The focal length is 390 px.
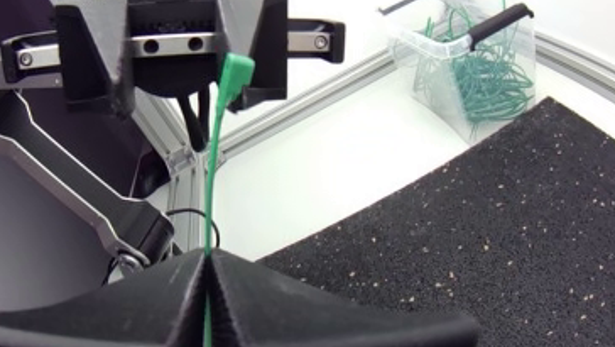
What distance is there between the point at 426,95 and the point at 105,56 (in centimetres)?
59.0

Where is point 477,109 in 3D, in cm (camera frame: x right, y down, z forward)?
(25.0, -8.7, 51.3)

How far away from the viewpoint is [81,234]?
1.683m

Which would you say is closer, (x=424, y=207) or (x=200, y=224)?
(x=424, y=207)

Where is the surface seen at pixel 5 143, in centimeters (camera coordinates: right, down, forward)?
(-36.3, -3.5, 36.2)

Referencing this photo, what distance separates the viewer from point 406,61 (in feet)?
2.038

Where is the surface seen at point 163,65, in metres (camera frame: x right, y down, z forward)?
(-0.064, -0.050, 0.160)

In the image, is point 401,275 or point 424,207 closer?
point 401,275

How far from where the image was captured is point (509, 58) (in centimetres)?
48.3

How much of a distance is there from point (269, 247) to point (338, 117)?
1.063ft

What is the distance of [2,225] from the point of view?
1.195 metres

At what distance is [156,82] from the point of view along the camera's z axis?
16.4cm

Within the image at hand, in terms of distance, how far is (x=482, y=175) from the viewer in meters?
0.470

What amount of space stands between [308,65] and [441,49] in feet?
1.382

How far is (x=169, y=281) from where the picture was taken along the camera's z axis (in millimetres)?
72

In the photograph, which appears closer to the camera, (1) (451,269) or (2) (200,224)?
(1) (451,269)

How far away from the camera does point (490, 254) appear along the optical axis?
1.251ft

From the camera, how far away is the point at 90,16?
4.44 inches

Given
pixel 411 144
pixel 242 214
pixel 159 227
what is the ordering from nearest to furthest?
pixel 159 227 < pixel 411 144 < pixel 242 214

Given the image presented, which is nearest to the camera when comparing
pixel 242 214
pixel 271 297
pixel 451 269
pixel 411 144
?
pixel 271 297

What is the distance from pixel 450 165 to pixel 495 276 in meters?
0.190

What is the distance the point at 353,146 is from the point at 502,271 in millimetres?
365

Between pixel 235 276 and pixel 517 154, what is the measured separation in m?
0.494
